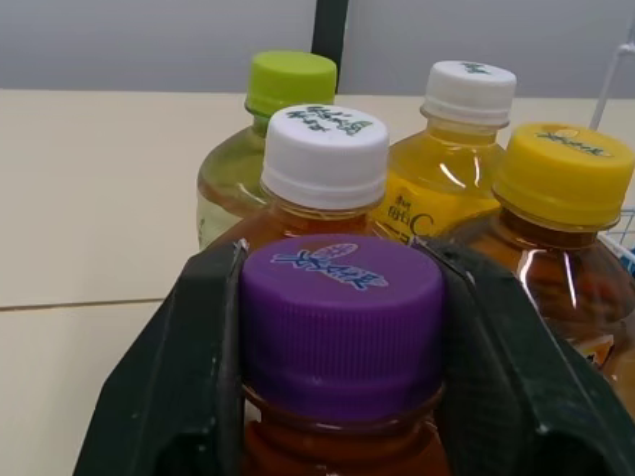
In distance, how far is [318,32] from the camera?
0.75 m

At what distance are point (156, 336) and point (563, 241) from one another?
106 millimetres

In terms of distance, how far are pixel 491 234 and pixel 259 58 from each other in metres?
0.10

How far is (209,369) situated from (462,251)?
4.5cm

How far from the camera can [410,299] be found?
7.8 cm

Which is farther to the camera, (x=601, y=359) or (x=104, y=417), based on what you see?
(x=601, y=359)

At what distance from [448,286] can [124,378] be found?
0.05 metres

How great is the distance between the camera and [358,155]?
121 millimetres

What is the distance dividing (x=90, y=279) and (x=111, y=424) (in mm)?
294

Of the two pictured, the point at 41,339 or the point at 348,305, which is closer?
the point at 348,305

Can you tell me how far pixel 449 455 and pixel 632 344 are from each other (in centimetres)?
8.0

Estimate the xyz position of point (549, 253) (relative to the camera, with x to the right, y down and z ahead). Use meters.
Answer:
(0.056, 0.004, 0.142)

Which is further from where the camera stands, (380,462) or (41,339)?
(41,339)

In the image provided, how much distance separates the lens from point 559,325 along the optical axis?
0.14 metres

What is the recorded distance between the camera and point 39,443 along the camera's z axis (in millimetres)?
234

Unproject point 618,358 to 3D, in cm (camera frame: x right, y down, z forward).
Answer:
(6.8, 2.7, 13.5)

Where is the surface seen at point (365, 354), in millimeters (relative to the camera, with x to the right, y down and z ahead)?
(6, 15, 77)

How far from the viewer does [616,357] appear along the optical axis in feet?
0.45

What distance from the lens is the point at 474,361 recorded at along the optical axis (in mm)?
72

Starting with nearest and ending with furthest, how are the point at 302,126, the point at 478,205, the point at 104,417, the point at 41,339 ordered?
the point at 104,417 → the point at 302,126 → the point at 478,205 → the point at 41,339

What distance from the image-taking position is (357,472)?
0.276 feet

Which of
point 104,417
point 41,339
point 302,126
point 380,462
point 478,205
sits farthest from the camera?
point 41,339

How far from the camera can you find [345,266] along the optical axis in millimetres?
89
